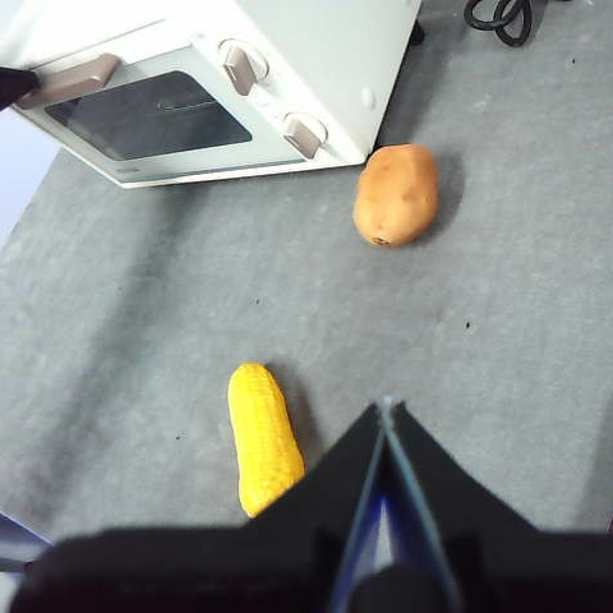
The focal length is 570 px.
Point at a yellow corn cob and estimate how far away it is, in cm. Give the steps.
Position in the image: (271, 465)
Endpoints: (235, 441), (292, 435)
Size in the image = sqrt((292 - 235)^2 + (441 - 435)^2) = 57 px
True size ≈ 4.2 cm
Distance from the camera = focal length * true size / size in the image = 570 * 4.2 / 57 = 42.0 cm
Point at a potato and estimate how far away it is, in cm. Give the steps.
Position in the image: (396, 201)
Endpoints: (395, 146), (395, 245)
Size in the image = 245 - 146 = 99 px
True size ≈ 7.8 cm
Distance from the camera = focal length * true size / size in the image = 570 * 7.8 / 99 = 44.9 cm
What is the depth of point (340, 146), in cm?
48.3
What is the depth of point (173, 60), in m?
0.437
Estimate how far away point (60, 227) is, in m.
0.781
